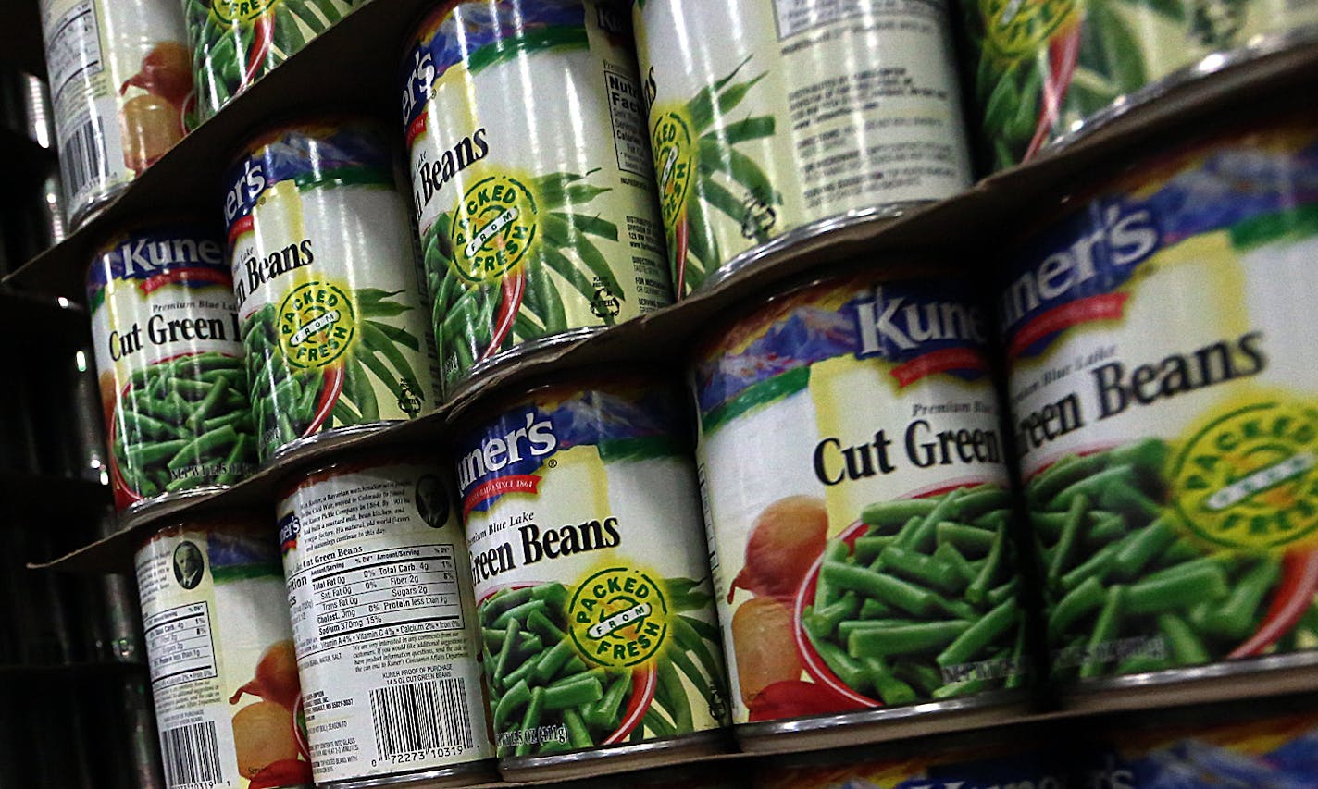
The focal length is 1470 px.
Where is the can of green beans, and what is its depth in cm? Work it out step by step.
Pixel: (858, 509)
Opposite edges: (846, 276), (874, 733)
Size in the image = √((874 − 846)² + (733 − 276)²) = 458 px
Real size ≈ 10.8 cm
Distance = focal length × real size / size in the image = 1470 × 10.8 / 458 = 34.7 cm
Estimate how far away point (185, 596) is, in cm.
48.3
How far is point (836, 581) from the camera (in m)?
0.342
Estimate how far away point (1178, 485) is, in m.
0.307
